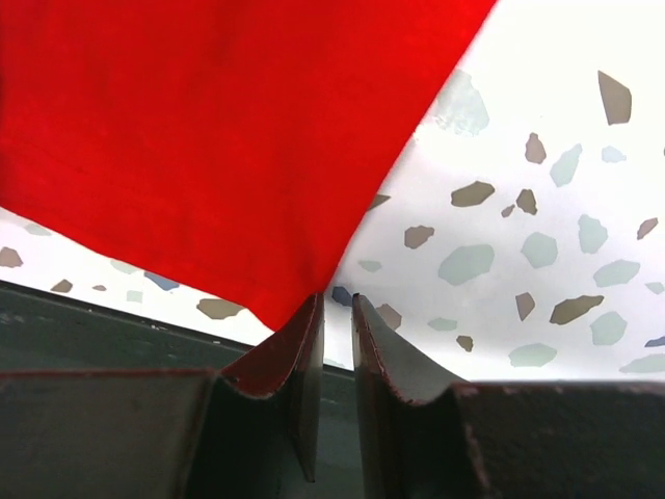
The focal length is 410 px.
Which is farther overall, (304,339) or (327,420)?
(327,420)

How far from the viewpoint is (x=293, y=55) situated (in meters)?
0.114

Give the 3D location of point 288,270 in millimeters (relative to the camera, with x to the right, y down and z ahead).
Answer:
(-19, 5, 152)

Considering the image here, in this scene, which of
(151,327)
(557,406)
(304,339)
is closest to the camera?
(557,406)

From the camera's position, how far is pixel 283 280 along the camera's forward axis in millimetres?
154

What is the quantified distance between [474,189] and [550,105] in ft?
0.106

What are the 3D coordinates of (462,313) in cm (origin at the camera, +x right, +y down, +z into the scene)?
(4.8, 2.3, 16.2)

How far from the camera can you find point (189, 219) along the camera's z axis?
0.470 feet

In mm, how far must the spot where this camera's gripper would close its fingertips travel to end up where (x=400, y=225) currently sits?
37

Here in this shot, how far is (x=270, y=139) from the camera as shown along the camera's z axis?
12.7 cm

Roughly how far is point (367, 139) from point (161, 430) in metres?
0.109

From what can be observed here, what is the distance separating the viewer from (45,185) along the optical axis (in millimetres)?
137

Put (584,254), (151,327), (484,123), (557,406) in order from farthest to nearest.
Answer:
(151,327) > (584,254) > (484,123) > (557,406)

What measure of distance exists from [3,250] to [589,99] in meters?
0.207

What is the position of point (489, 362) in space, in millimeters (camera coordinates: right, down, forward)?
(65, 46, 176)

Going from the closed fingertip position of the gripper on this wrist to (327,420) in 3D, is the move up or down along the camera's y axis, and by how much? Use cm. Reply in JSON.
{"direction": "down", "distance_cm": 6.1}

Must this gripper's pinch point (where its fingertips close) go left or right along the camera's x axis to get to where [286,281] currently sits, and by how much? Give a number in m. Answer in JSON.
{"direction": "left", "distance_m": 0.019}

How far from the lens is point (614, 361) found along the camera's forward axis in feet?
0.571

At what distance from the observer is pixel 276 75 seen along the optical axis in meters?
0.117

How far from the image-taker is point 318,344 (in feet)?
0.376

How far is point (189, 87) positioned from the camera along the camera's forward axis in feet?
0.393

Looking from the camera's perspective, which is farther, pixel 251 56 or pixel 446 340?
pixel 446 340

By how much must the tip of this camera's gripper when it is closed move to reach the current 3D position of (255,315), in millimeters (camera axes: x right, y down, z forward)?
(-32, 6, 12)

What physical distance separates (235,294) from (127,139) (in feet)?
0.213

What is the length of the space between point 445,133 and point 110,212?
116 millimetres

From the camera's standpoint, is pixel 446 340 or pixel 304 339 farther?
pixel 446 340

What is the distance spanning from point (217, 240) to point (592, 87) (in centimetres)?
12.8
